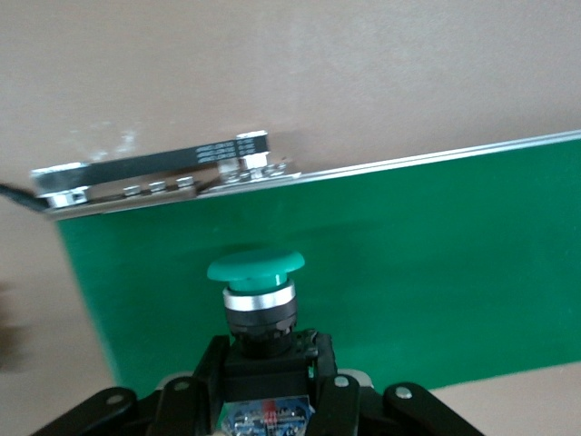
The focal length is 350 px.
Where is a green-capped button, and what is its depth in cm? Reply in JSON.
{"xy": [255, 272], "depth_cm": 13.8}
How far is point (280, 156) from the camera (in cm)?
24.9
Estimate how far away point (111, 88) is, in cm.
22.9
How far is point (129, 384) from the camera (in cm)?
21.4
